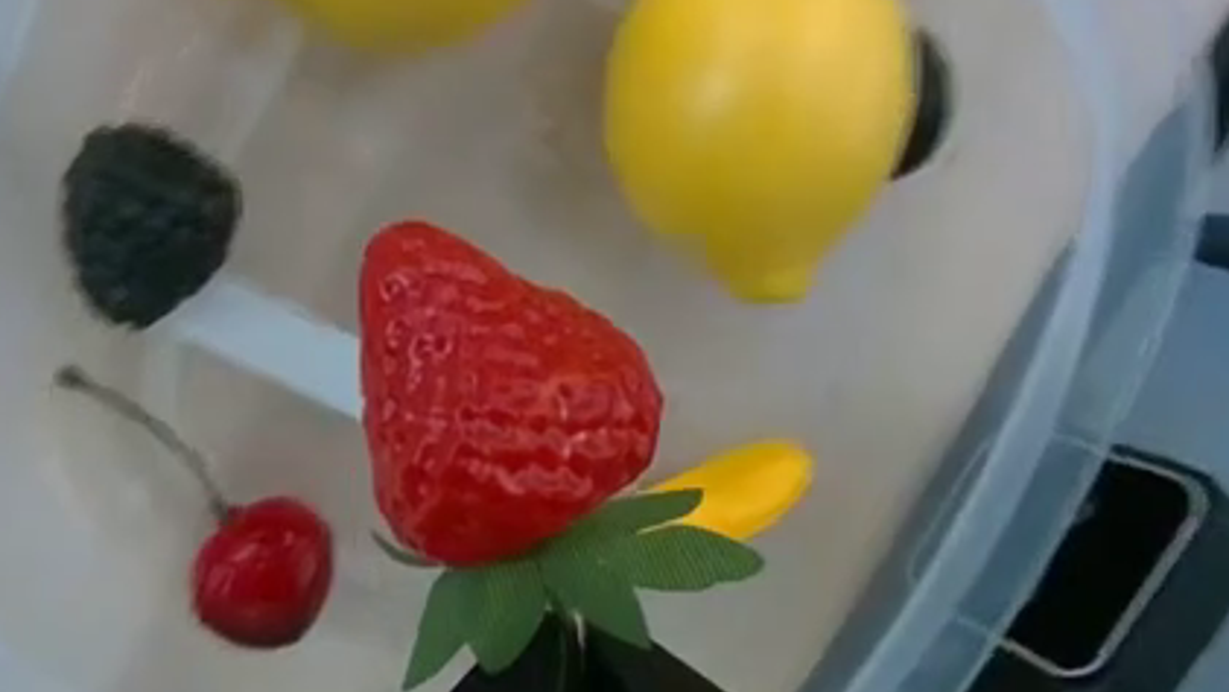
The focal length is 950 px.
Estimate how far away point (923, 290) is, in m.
0.211
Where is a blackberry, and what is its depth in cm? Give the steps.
Position in the image: (153, 200)
Endpoints: (76, 156), (202, 282)
Span in the image = √((202 − 76)² + (282 − 156)²) = 178 px
Physical span ≈ 2.5 cm
Distance = focal length × physical span / span in the image = 950 × 2.5 / 178 = 13.3 cm
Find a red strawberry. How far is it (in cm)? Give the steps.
Position in the image: (509, 381)
Endpoints: (366, 397), (655, 384)
Span in the image = √((655 − 366)² + (397 − 384)²) = 289 px
Physical span ≈ 3.4 cm
Distance = focal length × physical span / span in the image = 950 × 3.4 / 289 = 11.2 cm
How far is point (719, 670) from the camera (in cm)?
22.6
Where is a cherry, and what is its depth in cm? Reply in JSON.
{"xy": [261, 562], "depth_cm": 16.0}
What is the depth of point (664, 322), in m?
0.192
